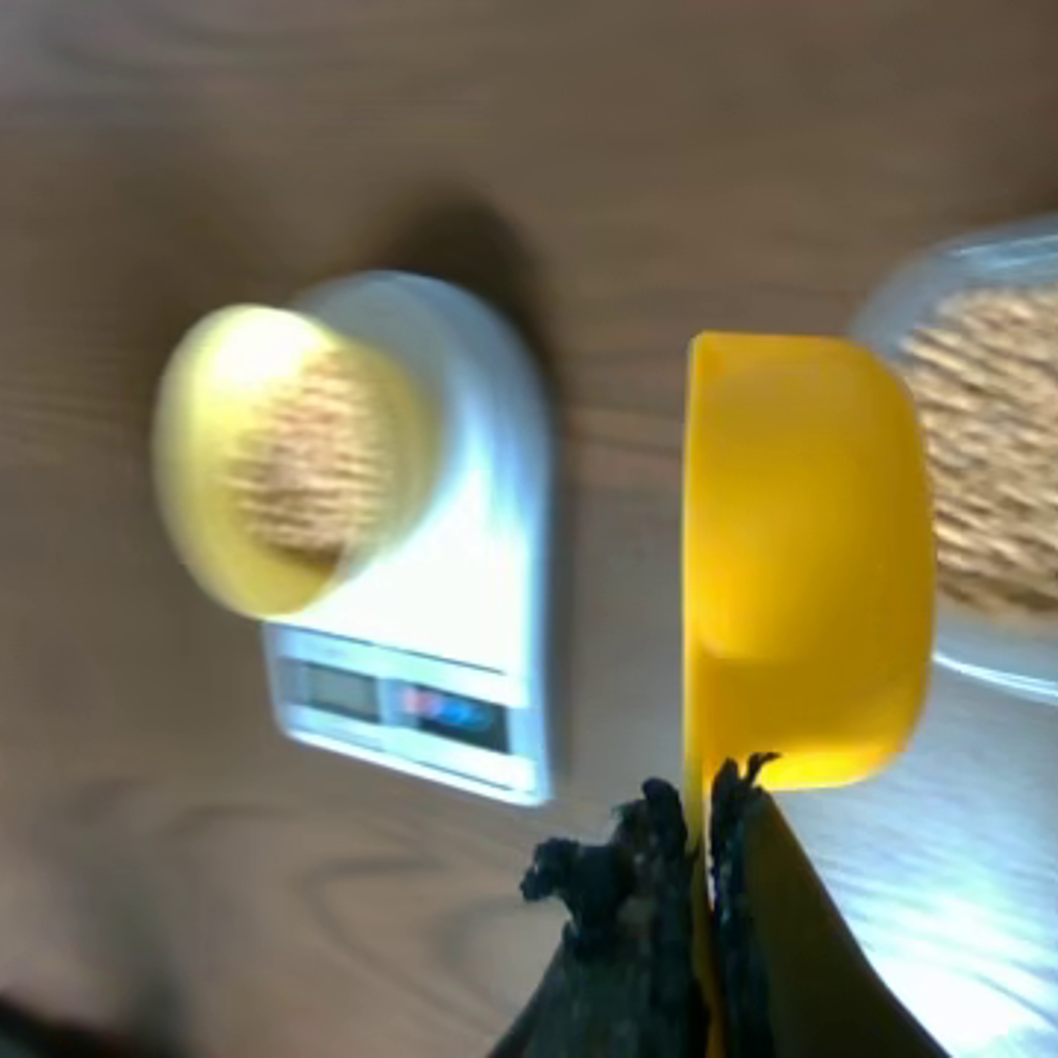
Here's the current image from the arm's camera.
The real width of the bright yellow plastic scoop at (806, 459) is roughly 3 cm.
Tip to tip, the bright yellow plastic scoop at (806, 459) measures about 6 cm.
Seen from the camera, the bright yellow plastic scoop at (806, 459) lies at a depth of 11 cm.
